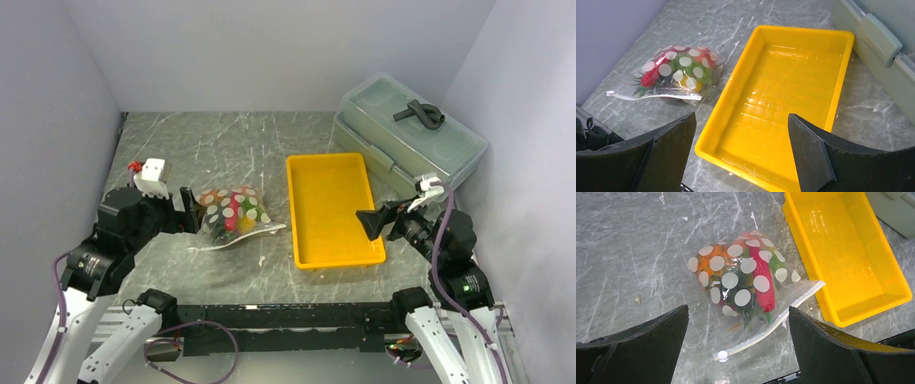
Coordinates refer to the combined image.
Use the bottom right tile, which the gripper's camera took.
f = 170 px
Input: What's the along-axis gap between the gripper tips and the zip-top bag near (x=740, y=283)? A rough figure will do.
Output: 11 cm
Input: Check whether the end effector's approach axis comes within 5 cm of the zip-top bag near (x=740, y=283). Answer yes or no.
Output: no
